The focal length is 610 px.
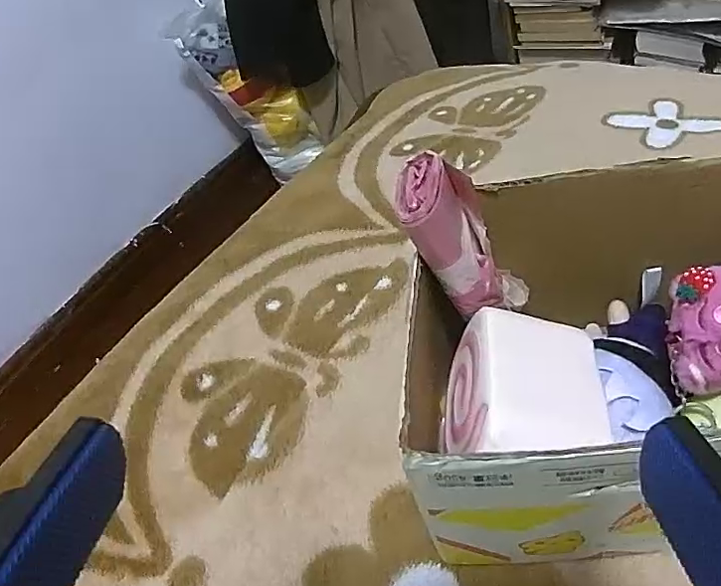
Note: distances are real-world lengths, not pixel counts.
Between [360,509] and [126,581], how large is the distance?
0.456 feet

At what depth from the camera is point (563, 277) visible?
1.024 ft

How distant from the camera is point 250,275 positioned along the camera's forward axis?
474 mm

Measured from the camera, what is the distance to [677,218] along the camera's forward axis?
275 mm

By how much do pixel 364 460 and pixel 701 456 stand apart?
0.243 meters

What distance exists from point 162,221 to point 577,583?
1.196 meters

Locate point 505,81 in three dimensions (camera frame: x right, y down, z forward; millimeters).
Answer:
(157, -229, 625)

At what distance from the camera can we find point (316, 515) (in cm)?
29.9

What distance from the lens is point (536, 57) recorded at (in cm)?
116.0

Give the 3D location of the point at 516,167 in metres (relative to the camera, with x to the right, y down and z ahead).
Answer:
(0.124, -0.099, 0.470)

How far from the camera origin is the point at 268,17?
1070mm

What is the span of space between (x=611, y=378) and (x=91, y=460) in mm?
215

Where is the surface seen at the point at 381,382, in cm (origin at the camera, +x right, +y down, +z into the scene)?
(1.2, 5.2, 35.4)

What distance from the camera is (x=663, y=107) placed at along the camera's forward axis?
49.8 cm

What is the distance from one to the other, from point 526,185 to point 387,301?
14.8 cm

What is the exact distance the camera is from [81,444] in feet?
0.309

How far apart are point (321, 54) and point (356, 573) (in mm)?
1076

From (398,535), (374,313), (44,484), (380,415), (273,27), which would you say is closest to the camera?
(44,484)

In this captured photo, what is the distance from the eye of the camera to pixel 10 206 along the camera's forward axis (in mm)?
986

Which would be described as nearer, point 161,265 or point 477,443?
point 477,443

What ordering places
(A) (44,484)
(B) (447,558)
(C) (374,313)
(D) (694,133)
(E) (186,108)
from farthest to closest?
(E) (186,108) → (D) (694,133) → (C) (374,313) → (B) (447,558) → (A) (44,484)

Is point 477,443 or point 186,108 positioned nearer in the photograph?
point 477,443

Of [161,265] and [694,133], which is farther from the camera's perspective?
[161,265]
